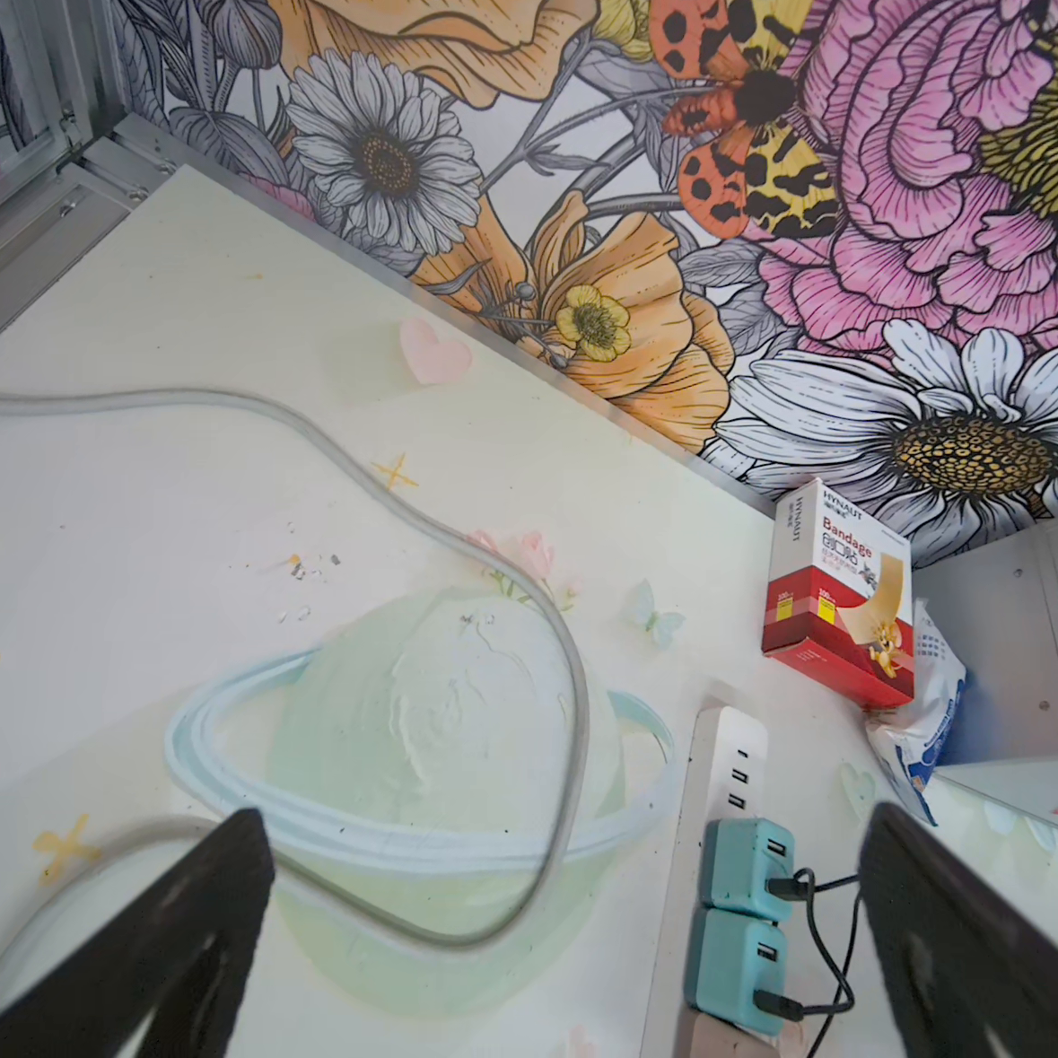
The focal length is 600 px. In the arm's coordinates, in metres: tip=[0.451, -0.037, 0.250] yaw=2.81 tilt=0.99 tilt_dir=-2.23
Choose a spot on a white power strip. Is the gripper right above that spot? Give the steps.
White power strip: at (732, 755)
Going straight down, the gripper lands at: (355, 821)
Error right in the picture ≈ 0.223 m
Error up in the picture ≈ 0.034 m
Picture right, in the arm's axes = (cos(yaw), sin(yaw)) = (cos(2.81), sin(2.81)) = (-0.946, 0.326)
Picture up, in the arm's axes = (-sin(yaw), cos(yaw)) = (-0.326, -0.946)
Move = error right × picture right + error up × picture up = 0.223 × (-0.946, 0.326) + 0.034 × (-0.326, -0.946) = (-0.222, 0.041) m
New position = tip + move = (0.451, -0.037) + (-0.222, 0.041) = (0.229, 0.004) m
Distance to move = √((-0.222)² + 0.041²) = 0.226 m
Lined up (within 0.02 m)? 0.226 ≥ 0.02, so no
